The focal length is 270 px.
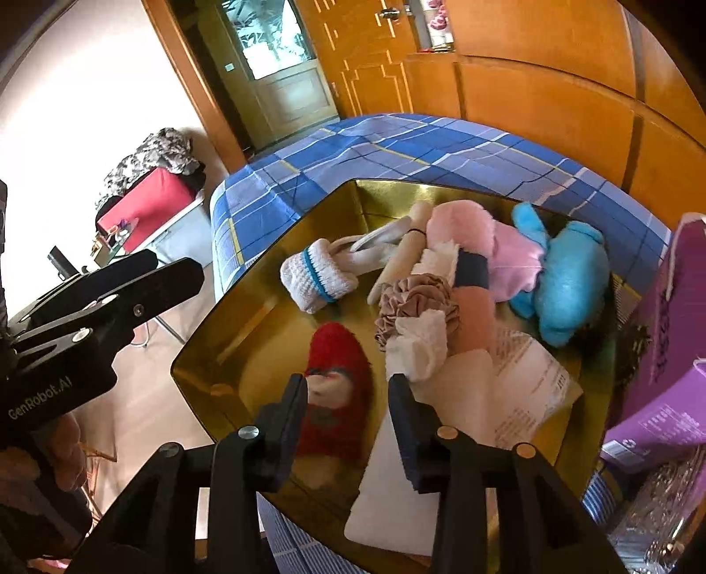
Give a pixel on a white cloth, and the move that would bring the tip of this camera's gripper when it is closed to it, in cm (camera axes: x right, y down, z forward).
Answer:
(419, 344), offset (3.0, -2.1, -1.4)

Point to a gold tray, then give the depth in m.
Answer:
(230, 335), 0.233 m

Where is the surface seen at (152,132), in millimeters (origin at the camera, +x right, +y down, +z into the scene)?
(-1110, -997, 990)

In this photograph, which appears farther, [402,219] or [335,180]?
[335,180]

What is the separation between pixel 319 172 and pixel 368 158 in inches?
3.52

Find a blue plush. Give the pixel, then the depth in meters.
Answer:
(569, 278), 0.133 meters

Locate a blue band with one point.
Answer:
[316,278]

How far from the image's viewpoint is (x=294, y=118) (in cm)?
270.1

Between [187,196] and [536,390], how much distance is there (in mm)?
1414

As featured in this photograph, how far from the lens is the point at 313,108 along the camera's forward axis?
2.71m

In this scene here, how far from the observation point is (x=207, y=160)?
4.193ft

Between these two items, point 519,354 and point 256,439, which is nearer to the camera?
point 256,439

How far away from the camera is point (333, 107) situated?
2.80 metres

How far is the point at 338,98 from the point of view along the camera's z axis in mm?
1448

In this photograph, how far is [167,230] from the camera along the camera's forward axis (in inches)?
43.11

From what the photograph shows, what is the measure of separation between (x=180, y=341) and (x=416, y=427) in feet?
3.98

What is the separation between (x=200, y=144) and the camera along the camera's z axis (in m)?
1.19

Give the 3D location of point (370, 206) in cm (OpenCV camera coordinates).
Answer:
(2.7, -11.8, 30.1)

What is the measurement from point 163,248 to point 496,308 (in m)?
1.46

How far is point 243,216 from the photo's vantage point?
16.39 inches

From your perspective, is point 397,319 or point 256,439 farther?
point 397,319

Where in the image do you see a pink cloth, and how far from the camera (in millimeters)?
[508,256], 173 millimeters

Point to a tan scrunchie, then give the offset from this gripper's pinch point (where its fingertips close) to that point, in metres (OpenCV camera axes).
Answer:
(415, 296), offset (0.033, -0.043, 0.004)
